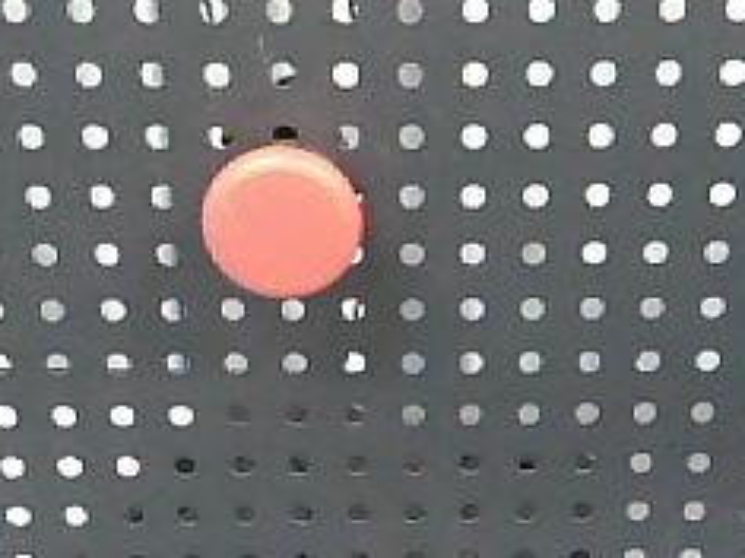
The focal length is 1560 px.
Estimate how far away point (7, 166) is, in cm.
39.1
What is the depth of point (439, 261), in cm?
40.5
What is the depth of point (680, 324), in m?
0.411
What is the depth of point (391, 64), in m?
0.381
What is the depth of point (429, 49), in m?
0.380
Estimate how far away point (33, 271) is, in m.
0.404
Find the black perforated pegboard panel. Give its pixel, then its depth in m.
(695, 369), 0.418 m
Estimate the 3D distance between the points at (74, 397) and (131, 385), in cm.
1.6
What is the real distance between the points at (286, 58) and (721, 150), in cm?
11.0
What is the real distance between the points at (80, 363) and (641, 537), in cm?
16.3
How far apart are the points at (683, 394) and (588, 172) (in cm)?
6.8
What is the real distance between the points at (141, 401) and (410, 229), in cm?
8.8
